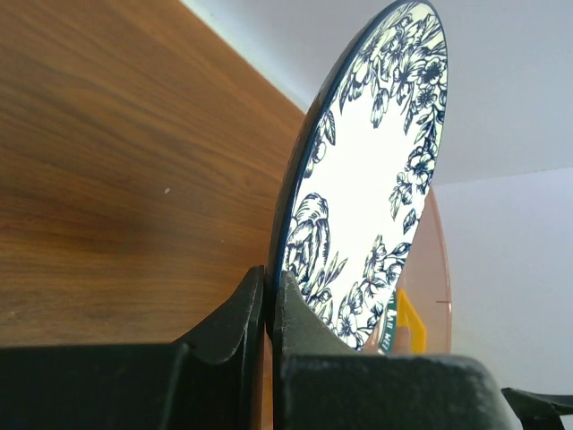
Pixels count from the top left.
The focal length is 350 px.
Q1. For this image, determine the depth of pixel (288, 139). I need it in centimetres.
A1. approximately 52.5 centimetres

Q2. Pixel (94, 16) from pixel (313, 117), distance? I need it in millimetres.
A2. approximately 273 millimetres

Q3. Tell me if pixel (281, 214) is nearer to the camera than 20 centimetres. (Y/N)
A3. Y

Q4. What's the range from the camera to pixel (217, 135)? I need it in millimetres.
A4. approximately 397 millimetres

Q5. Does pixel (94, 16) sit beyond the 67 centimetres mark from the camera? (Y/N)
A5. N

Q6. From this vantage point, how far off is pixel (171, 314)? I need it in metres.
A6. approximately 0.328 metres

